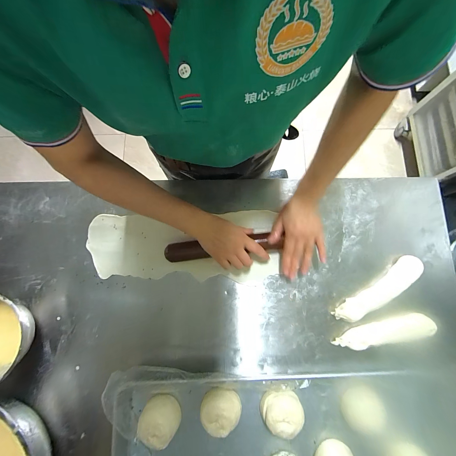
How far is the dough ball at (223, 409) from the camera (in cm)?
40.3
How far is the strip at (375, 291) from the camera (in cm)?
45.0
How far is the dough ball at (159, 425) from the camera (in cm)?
40.0
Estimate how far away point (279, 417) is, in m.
0.38
